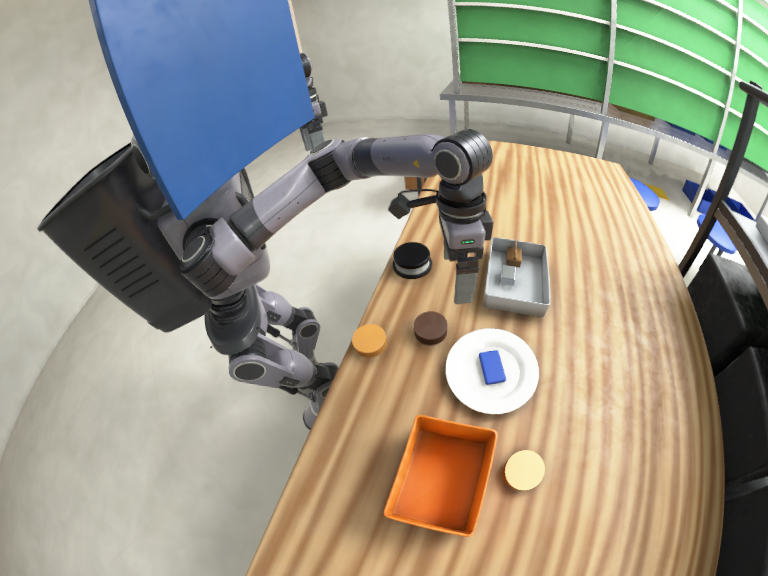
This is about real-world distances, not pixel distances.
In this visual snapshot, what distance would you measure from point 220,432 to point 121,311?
1.964 m

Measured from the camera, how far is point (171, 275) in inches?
21.83

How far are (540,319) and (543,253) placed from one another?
218mm

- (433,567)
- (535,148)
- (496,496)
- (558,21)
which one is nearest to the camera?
(433,567)

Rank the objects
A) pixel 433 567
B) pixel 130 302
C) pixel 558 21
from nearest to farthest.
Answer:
pixel 433 567
pixel 130 302
pixel 558 21

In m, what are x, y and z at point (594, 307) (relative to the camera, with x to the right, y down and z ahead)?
(0.546, 0.051, 0.649)

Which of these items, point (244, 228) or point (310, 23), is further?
point (310, 23)

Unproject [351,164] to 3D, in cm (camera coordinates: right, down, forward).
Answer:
(-5.4, -20.5, 47.0)

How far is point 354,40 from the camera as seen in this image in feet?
11.710

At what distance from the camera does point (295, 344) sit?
1324mm

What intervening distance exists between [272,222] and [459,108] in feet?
15.101

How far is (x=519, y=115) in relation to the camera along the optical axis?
3.726 m

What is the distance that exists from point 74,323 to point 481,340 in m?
4.196

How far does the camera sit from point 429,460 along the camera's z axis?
48.4cm

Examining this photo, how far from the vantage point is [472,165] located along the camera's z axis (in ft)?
1.028

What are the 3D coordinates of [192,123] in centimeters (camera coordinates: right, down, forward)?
(-21.7, -18.7, 25.8)

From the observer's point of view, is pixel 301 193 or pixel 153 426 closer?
pixel 301 193

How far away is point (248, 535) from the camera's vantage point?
98.9 cm

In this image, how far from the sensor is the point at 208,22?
0.215m

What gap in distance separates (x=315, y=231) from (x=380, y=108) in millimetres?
3187

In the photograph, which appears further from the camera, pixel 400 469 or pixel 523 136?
pixel 523 136

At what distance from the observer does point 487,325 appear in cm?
66.9

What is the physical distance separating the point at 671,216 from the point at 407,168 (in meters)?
3.549
